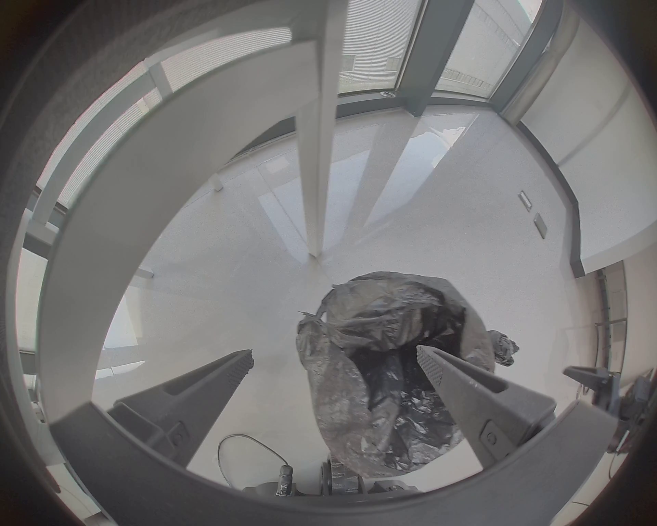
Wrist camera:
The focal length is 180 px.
1. Tell me the distance from the camera to point (372,300). Measure in m. Number only.
0.171
2. Determine whether point (351,407) is positioned at a distance of less than 0.3 metres from the camera.
Yes
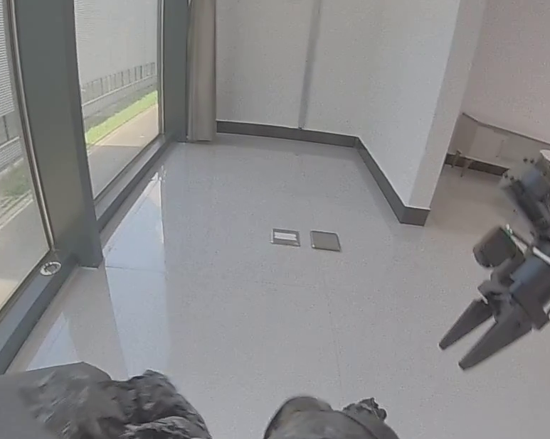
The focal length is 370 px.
3. Tell me the distance from the camera to point (417,121). Measure in m. Number only.
1.732
4. Determine whether point (274,143) is positioned at a distance of less than 1.9 metres from the camera.
No
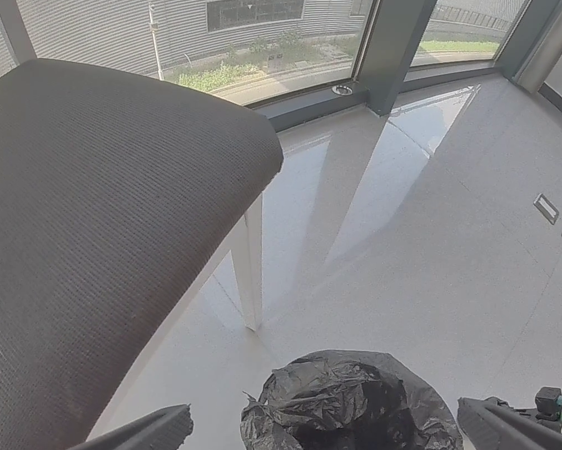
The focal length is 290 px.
5. Tell me the distance from the camera to point (116,159). Measure in m. Number only.
0.158
6. Determine whether point (296,316) is positioned at a distance of less than 1 metre from the camera.
Yes
